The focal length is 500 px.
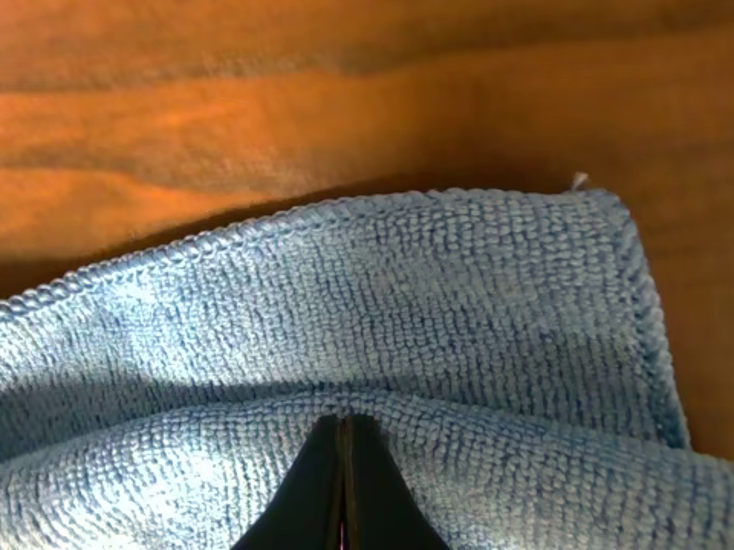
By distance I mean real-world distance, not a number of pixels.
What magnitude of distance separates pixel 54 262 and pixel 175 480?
2.09 inches

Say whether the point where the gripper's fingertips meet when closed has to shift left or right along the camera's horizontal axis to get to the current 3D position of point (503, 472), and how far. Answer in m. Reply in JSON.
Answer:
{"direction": "right", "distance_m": 0.028}

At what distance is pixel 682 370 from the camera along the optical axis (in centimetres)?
8.6

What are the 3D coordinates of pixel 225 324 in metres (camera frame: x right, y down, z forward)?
(-0.028, 0.010, 0.096)

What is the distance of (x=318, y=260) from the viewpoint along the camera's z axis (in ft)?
0.295

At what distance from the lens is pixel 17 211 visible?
10.2 centimetres

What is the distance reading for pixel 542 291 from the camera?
0.084 meters

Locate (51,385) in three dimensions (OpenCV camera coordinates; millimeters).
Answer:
(-70, 25, 106)

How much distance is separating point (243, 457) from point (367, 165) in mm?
60

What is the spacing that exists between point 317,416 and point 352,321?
0.75 inches

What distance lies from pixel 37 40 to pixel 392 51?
70mm

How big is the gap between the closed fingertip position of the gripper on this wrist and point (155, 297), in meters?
0.048

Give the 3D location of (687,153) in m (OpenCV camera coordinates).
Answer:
(0.049, -0.019, 0.079)

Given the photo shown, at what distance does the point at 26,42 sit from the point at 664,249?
0.404 feet

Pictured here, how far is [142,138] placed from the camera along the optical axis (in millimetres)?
94

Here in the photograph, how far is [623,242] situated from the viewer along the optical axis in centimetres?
7.9

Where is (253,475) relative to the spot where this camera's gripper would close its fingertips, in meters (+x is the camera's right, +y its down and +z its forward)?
(-0.017, 0.005, 0.000)

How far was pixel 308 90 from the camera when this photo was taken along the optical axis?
86 millimetres

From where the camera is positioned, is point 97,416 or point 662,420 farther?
point 97,416

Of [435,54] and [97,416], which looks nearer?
[435,54]

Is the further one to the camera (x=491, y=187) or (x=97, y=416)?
(x=97, y=416)

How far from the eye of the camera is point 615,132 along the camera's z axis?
8.0 cm

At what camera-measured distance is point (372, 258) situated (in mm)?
88

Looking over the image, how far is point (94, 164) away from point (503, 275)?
82 millimetres
